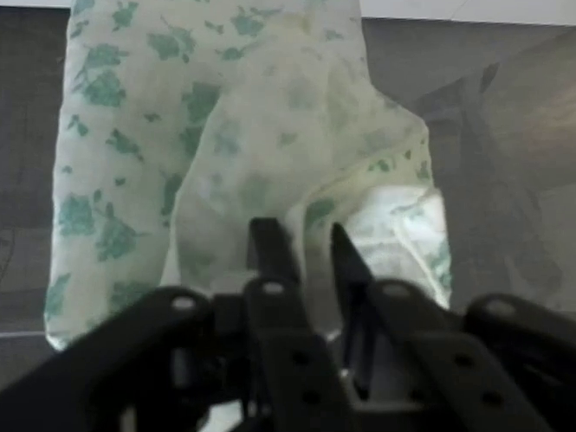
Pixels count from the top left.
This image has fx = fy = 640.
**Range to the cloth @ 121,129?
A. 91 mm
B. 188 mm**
B.

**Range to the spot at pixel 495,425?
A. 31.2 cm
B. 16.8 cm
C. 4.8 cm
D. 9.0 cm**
D.

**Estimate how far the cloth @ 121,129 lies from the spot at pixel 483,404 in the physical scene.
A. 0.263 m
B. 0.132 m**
B.

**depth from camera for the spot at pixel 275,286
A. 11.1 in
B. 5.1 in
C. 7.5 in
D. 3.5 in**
B.

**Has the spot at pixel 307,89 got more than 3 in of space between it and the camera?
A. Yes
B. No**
A.

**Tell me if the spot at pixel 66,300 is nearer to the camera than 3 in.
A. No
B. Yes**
A.

